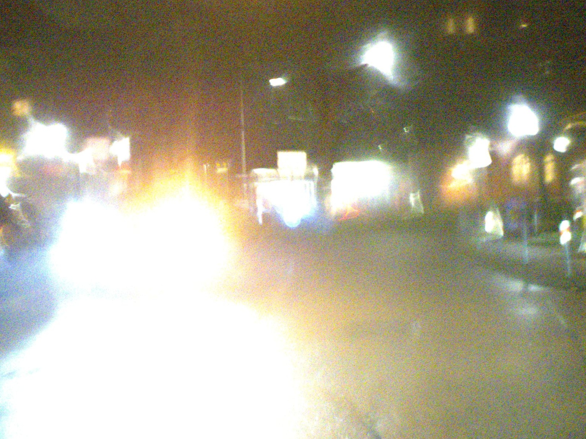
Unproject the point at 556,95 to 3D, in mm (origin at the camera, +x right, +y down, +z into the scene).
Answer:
(6631, -3104, 32403)

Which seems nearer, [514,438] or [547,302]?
[514,438]

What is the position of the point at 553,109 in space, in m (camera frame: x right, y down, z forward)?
(7.51, -3.15, 37.06)

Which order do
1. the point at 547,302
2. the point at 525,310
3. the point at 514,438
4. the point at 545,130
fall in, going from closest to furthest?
1. the point at 514,438
2. the point at 525,310
3. the point at 547,302
4. the point at 545,130

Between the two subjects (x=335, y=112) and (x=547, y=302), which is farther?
(x=335, y=112)

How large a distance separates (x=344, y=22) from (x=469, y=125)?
9849 millimetres

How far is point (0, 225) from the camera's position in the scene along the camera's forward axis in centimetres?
2000

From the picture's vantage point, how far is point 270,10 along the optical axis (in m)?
49.7

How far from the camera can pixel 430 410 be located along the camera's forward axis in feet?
28.7

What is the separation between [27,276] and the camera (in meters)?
20.0

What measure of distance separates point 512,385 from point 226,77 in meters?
39.8

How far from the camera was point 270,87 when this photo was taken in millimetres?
46539

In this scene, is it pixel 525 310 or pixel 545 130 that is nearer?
pixel 525 310

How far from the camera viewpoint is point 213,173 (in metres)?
46.6

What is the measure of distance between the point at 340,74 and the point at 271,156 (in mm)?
3878

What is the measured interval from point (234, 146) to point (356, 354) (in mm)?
35535

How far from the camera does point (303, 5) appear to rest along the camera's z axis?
45881 millimetres

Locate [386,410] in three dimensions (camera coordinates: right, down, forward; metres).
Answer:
(0.63, 1.28, 8.68)

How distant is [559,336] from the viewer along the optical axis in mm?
12612

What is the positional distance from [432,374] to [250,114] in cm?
3685

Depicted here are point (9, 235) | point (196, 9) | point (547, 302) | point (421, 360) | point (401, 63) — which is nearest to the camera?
point (421, 360)

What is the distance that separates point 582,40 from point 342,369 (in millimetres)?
23127

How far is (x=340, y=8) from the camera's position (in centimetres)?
4541
